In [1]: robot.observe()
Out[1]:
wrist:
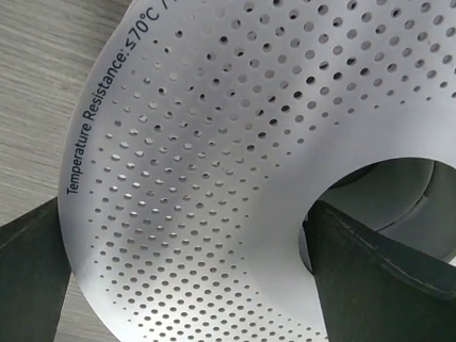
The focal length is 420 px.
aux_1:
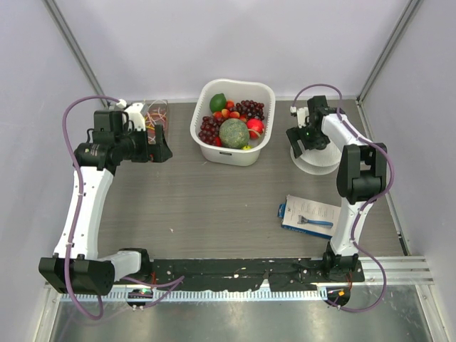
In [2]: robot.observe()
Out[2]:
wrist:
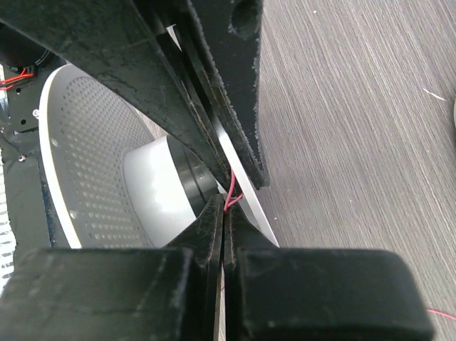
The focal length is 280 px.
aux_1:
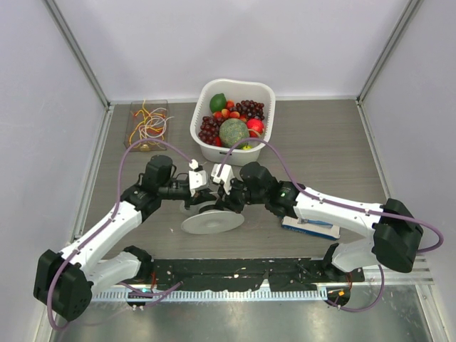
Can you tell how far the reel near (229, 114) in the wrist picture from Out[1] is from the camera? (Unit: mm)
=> 104
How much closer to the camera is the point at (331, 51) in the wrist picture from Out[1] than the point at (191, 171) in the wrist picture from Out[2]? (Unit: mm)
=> 61
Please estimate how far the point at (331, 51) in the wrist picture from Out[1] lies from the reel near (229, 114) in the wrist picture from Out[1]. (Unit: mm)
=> 28
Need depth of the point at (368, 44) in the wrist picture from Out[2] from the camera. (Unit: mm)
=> 308
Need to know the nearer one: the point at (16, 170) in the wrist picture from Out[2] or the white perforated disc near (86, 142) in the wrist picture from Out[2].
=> white perforated disc near (86, 142) in the wrist picture from Out[2]
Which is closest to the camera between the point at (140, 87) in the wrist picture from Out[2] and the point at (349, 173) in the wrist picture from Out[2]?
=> point at (140, 87) in the wrist picture from Out[2]
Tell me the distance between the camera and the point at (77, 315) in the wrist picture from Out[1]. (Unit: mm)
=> 240
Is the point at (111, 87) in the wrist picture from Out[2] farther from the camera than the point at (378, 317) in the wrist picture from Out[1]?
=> No.
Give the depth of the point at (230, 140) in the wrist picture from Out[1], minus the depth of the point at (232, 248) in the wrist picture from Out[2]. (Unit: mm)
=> 28
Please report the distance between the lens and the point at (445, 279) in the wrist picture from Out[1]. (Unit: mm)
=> 82
